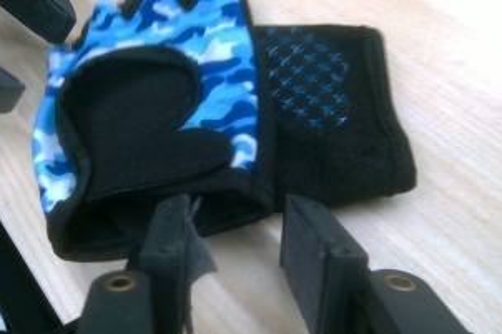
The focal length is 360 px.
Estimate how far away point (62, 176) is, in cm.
11.3
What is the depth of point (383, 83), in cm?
12.9
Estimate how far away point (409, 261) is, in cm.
11.6
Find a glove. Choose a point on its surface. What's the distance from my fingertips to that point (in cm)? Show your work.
Where the fingertips would meet: pixel (232, 220), depth ≈ 11.2 cm
Glove: pixel (153, 128), depth ≈ 12.1 cm
Ahead = object depth − fingertip depth = 12.1 − 11.2 = 0.9 cm
Right of the fingertips ≈ -2.6 cm
Down from the fingertips ≈ -3.0 cm
Total distance = √(ahead² + right² + down²) = √(0.9² + (-2.6)² + (-3.0)²) = 4.1 cm
